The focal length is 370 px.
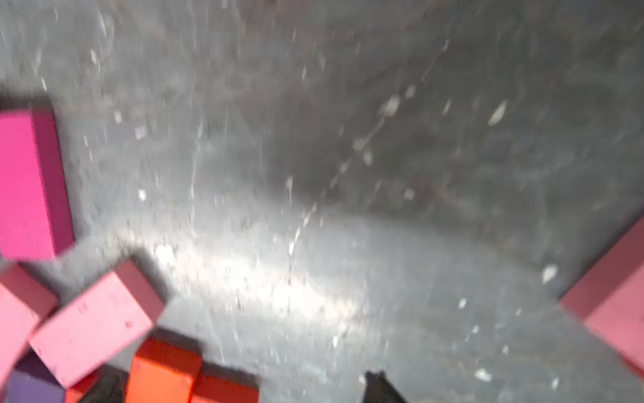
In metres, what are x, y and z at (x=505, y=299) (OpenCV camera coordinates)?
(0.070, 0.036, 0.168)

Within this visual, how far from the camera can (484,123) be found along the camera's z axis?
0.494 ft

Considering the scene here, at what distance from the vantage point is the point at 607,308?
156mm

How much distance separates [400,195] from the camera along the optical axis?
0.16 metres

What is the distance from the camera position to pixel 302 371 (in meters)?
0.18

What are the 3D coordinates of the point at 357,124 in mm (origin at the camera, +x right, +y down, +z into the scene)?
(12, -28, 149)

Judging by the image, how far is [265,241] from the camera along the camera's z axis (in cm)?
16.0

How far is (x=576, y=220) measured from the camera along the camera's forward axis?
0.16 metres

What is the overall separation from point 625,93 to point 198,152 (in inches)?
6.13

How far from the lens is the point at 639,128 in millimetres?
153

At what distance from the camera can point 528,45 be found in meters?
0.14

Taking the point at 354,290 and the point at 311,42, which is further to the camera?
the point at 354,290

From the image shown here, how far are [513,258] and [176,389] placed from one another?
0.15 m

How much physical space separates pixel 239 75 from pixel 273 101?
17 millimetres

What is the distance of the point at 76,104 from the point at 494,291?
0.622ft

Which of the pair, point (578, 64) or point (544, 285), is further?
point (544, 285)

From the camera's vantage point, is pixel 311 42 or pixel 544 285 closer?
pixel 311 42

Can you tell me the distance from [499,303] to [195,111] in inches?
5.64

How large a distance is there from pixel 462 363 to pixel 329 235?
0.248 ft

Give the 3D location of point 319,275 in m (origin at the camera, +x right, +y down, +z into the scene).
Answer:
(-0.003, 0.029, 0.164)

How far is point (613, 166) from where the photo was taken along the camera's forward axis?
156mm
